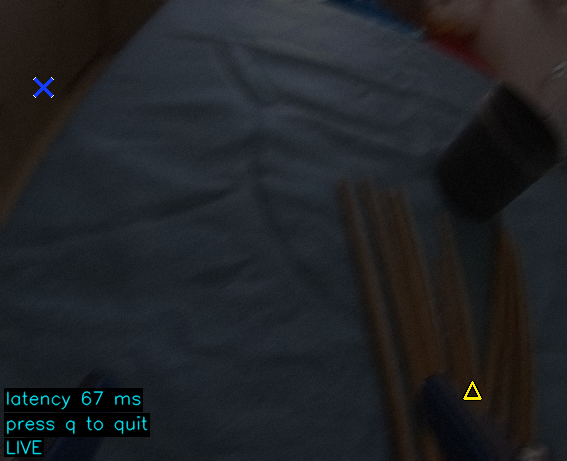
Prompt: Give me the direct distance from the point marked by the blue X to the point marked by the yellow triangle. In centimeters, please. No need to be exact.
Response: In the real scene, the point marked by the blue X and the point marked by the yellow triangle are separated by 139 cm, point to point.

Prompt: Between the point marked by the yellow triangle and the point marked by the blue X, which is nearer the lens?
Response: The point marked by the blue X and the point marked by the yellow triangle differ in depth, and the closer of them is the point marked by the yellow triangle.

